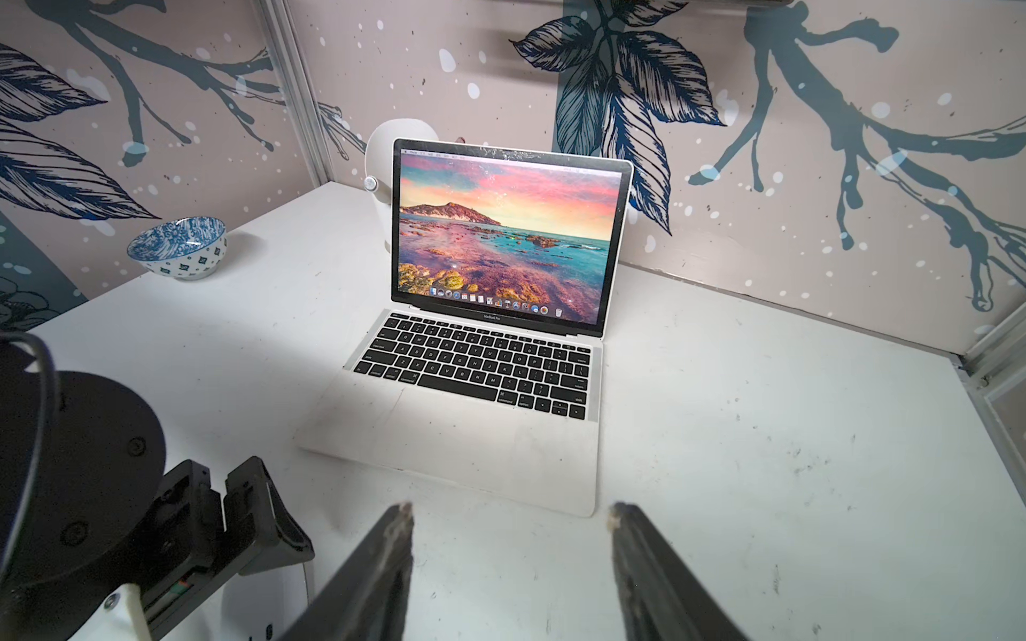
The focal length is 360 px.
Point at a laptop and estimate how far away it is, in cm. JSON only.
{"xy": [465, 395], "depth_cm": 41.5}
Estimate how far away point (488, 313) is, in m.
0.495
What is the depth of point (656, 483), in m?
0.352
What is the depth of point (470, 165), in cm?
44.5
